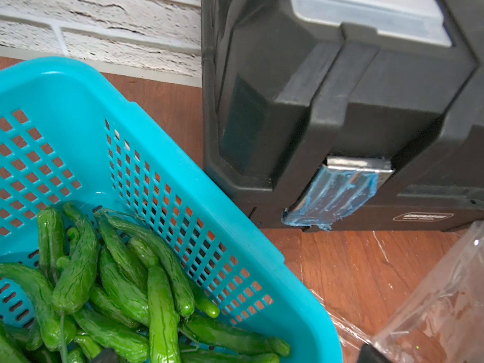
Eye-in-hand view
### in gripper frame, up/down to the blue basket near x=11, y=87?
up: 0.086 metres

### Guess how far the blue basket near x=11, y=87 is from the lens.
roughly 0.156 metres

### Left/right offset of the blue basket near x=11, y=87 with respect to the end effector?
left: 0.148 metres

